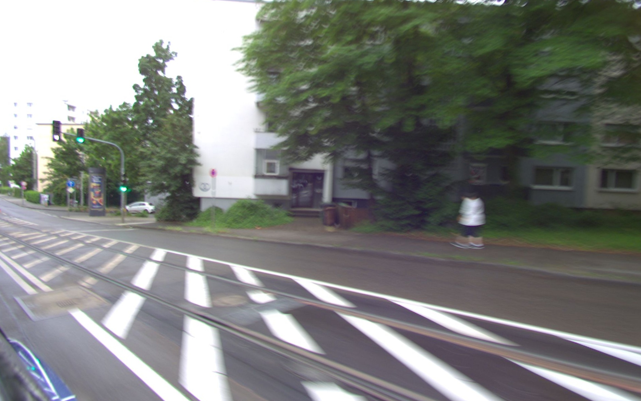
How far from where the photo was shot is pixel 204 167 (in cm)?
2178

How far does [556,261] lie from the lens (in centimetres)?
771

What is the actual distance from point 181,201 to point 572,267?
21007 millimetres

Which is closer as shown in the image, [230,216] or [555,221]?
[555,221]

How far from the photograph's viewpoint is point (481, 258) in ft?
26.5

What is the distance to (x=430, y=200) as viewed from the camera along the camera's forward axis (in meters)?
12.3

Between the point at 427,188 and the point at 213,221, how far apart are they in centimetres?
1244

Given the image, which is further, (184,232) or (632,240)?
(184,232)

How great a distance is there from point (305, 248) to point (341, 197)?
11.2 meters

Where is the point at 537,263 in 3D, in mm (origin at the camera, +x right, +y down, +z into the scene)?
(4628, 1303, 7423)

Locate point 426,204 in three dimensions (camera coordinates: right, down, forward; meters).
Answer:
(3.83, 0.13, 12.46)

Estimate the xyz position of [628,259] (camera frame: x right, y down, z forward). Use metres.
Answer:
(6.56, 1.22, 7.45)

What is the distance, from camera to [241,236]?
45.7 feet

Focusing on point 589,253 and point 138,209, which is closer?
point 589,253

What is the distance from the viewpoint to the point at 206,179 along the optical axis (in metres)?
21.9

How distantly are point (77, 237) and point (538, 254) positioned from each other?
54.2ft

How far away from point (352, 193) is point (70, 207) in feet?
133

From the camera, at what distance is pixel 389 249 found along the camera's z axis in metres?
9.65

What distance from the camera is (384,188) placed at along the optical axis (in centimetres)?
1351

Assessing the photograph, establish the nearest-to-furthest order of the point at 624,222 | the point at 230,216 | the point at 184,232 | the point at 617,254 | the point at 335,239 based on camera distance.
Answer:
the point at 617,254 < the point at 335,239 < the point at 624,222 < the point at 184,232 < the point at 230,216

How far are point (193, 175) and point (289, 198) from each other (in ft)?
20.7

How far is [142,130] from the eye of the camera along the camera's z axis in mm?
26390

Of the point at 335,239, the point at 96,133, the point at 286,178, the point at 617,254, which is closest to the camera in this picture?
the point at 617,254
